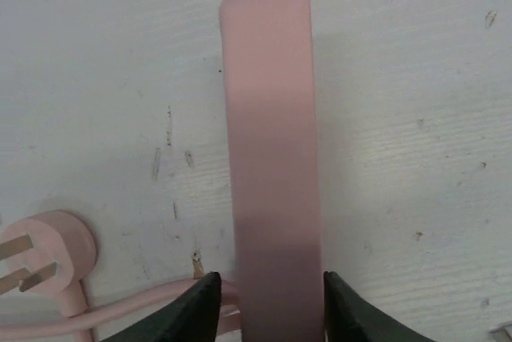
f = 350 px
[request] how far are the fingertips from the long pink power strip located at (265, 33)? [centimeters] Digits only.
[reply] 9.1
[request] Is the plug left or right of the robot hand?
[reply] left
[request] In the direction the gripper is pointing, how far off is the plug? [centimeters] Digits only.
[reply] 1.2
